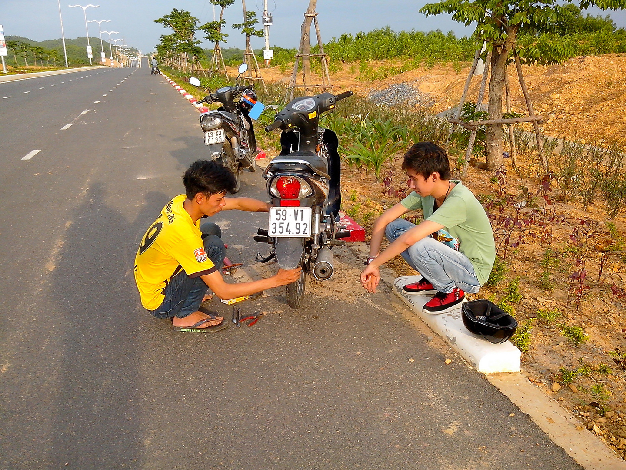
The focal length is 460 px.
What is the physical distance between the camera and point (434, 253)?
313cm

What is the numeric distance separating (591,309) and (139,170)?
258 inches

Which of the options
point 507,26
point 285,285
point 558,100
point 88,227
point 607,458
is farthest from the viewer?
point 558,100

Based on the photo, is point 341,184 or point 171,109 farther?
point 171,109

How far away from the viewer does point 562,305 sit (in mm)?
3570

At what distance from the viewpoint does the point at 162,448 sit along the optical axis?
7.31 ft

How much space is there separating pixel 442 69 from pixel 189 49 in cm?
1673

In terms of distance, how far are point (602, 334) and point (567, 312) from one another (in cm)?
29

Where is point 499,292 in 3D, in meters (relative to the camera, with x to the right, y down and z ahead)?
(1.54, 0.47, 3.78)

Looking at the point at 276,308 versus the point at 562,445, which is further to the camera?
the point at 276,308

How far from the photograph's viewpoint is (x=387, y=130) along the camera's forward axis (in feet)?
24.2

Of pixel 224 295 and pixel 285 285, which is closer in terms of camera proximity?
pixel 224 295

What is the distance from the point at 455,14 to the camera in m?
6.04

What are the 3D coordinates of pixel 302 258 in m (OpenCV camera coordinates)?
(-0.07, 0.17, 3.23)

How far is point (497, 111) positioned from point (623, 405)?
5.28 metres

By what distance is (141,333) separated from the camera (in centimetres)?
317

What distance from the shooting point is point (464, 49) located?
32375 mm

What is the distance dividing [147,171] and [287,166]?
492 cm

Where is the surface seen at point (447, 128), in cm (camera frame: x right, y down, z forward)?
(262, -207, 891)

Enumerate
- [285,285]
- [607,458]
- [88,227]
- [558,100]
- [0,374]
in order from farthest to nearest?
[558,100] > [88,227] > [285,285] > [0,374] > [607,458]

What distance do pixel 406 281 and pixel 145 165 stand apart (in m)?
5.66

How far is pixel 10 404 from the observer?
2.50 metres

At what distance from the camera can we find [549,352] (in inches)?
118
